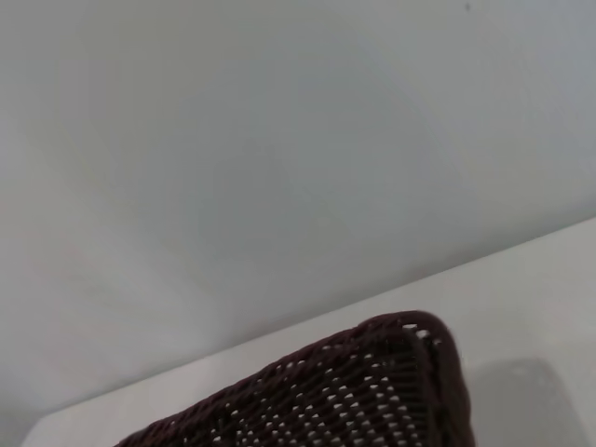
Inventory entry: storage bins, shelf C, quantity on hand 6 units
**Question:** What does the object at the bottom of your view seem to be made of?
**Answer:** woven wicker or rattan-like strands

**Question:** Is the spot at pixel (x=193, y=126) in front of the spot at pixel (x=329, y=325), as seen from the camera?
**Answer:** yes

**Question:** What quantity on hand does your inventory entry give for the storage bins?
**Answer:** 6 units

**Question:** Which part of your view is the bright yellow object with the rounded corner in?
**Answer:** The object with the rounded corner is at the bottom of my view, but it is dark brown rather than bright yellow.

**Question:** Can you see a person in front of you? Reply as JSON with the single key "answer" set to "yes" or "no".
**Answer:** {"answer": "no"}

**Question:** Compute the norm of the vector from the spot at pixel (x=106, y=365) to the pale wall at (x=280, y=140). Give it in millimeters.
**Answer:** about 356 mm

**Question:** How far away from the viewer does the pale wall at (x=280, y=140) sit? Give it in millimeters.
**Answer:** about 392 mm

